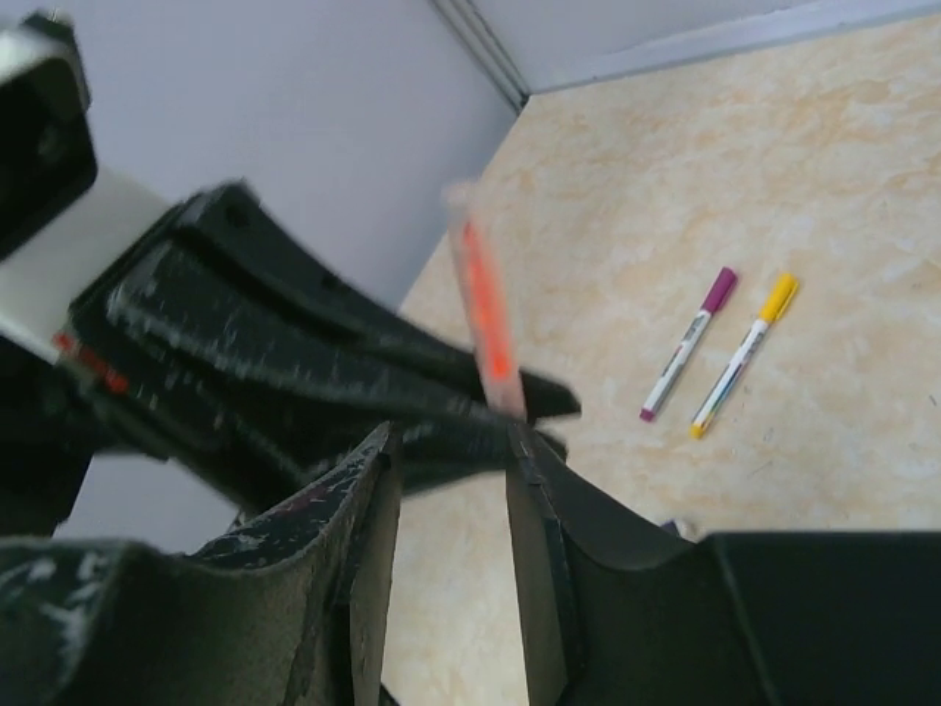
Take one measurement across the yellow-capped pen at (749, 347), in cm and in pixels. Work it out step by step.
Actual size ~ 14.1 cm
Edge pixels: (695, 438), (793, 275)
Size in pixels = sqrt((793 - 695)**2 + (438 - 275)**2) = 190 px
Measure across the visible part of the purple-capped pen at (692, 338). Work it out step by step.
Actual size ~ 13.8 cm
Edge pixels: (645, 420), (731, 271)
Size in pixels = sqrt((731 - 645)**2 + (420 - 271)**2) = 172 px
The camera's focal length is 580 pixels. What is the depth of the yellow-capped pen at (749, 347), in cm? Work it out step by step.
Distance from the camera = focal length * actual size / size in pixels = 580 * 14.1 / 190 = 43.0 cm
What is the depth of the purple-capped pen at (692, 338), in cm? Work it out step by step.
Distance from the camera = focal length * actual size / size in pixels = 580 * 13.8 / 172 = 46.5 cm
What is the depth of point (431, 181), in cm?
83.8
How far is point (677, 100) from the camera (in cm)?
62.3
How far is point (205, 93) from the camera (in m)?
0.640
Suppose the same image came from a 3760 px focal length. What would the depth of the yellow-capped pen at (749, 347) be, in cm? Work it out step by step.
Distance from the camera = focal length * actual size / size in pixels = 3760 * 14.1 / 190 = 279.0 cm
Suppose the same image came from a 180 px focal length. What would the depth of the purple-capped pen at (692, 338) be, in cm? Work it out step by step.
Distance from the camera = focal length * actual size / size in pixels = 180 * 13.8 / 172 = 14.4 cm
